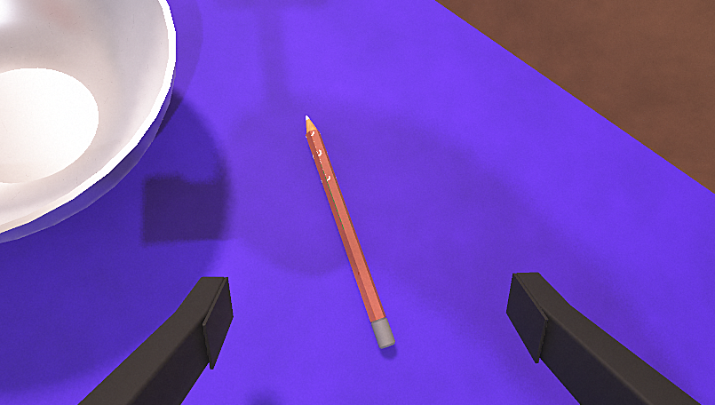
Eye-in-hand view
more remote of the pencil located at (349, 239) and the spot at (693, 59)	The spot at (693, 59)
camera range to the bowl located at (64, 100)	9.0 inches
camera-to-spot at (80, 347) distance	7.5 inches
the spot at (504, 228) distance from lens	10.0 inches
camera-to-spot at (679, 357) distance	9.5 inches
